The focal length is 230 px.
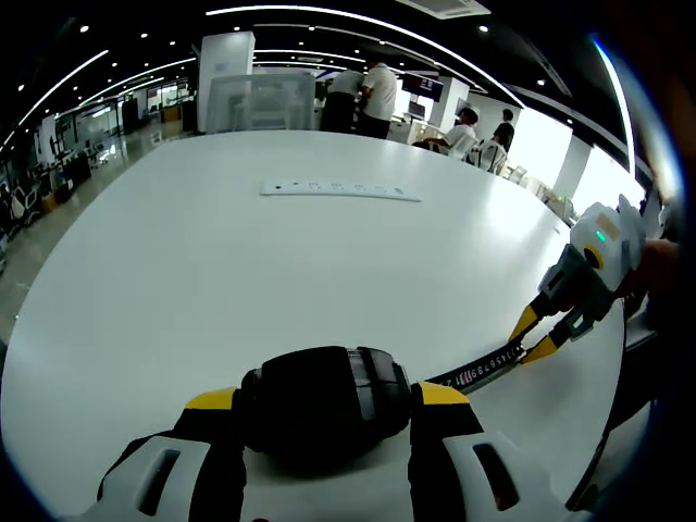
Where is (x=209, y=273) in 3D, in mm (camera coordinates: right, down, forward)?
(-124, -2, 207)

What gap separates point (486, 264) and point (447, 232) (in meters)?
0.083

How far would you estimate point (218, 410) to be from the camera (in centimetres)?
7.5

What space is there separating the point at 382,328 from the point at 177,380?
0.173 metres

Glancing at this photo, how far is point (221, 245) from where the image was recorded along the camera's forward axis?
9.35 inches

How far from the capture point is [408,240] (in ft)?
0.970

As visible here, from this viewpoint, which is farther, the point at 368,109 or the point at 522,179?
the point at 522,179

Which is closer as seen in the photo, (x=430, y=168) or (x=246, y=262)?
(x=246, y=262)

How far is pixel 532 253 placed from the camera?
0.366 meters

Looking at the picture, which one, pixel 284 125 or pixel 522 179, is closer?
pixel 284 125

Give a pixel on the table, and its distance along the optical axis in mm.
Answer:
(326,261), 243 mm

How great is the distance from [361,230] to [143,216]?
0.334 m

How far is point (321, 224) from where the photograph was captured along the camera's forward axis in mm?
289

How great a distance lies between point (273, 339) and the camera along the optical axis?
0.171 meters

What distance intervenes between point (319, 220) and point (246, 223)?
0.310 ft

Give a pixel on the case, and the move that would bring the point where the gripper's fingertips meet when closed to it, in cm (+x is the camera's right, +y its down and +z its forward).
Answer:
(317, 408), offset (-1.0, -1.0, -4.1)

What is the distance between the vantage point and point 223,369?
14.7 cm

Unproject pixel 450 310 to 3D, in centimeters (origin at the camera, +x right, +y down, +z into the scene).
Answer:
(12.2, 3.6, 21.9)

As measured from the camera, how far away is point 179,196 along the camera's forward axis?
305mm
